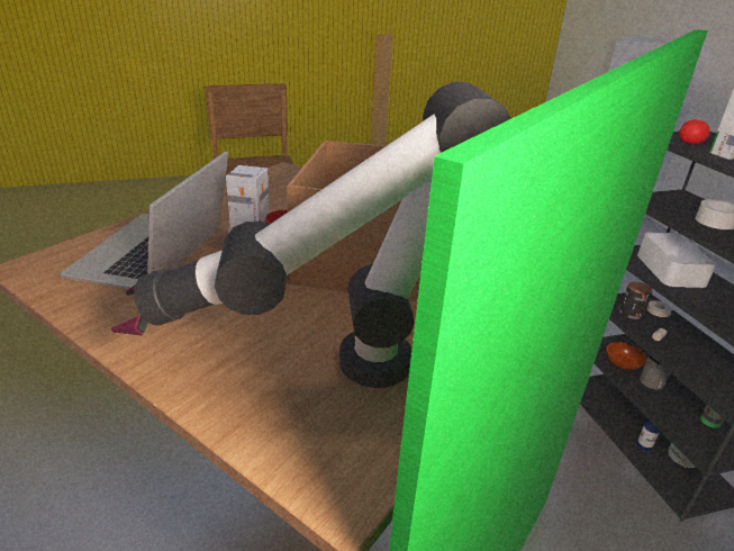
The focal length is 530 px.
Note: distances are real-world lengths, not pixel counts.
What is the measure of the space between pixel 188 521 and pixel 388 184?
1319 millimetres

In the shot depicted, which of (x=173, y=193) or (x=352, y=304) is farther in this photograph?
(x=173, y=193)

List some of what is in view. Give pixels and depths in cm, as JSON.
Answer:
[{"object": "laptop", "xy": [168, 235], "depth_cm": 103.9}]

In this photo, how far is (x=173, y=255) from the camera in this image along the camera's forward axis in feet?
3.606

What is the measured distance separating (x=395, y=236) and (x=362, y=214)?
0.281 ft

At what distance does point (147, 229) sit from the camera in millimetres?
1265

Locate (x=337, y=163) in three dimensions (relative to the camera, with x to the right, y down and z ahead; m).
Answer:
(-0.071, -0.269, 1.265)

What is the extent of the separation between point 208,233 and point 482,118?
802mm

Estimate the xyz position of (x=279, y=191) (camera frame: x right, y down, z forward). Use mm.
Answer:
(-257, -246, 1535)

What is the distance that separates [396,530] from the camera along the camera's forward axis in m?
0.517

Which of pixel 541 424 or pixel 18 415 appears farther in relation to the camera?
pixel 18 415

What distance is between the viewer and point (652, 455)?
184.2cm

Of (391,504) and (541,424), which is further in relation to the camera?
(541,424)

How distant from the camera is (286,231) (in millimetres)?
692

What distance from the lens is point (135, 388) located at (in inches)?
32.48

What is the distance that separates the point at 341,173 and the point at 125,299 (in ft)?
1.865

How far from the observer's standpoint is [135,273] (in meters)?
1.090

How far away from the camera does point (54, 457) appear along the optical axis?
5.564ft
